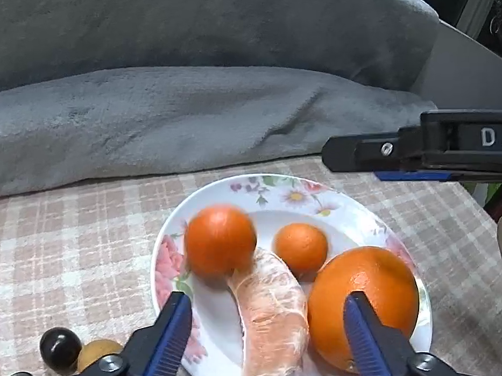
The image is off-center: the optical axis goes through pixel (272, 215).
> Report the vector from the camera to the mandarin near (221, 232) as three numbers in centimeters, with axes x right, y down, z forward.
(-2.5, 1.1, 17.4)
